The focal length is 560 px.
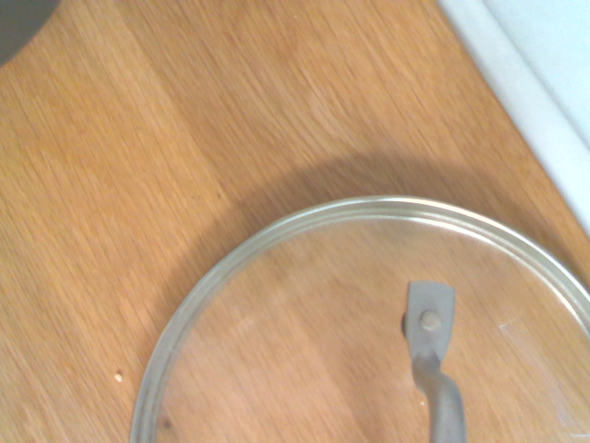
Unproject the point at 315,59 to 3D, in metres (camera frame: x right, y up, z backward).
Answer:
(0.007, 0.056, -0.201)

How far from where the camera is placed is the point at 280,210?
19.4cm

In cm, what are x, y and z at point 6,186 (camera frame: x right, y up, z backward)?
(-9.8, 1.0, -19.1)

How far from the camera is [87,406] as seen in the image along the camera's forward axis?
18.2cm

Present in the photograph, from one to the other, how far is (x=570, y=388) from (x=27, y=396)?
179mm

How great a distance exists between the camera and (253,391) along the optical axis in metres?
0.185

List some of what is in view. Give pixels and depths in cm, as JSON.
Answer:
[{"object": "lid", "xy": [369, 315], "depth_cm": 19.0}]

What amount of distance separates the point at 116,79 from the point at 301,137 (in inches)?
2.68

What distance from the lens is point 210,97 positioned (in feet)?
0.649

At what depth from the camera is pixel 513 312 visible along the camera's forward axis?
0.192m

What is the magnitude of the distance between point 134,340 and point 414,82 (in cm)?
13.2

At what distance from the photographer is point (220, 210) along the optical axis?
0.632 ft

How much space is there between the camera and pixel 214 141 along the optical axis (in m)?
0.196

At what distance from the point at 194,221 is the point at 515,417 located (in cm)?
12.6

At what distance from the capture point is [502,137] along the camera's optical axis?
7.93 inches
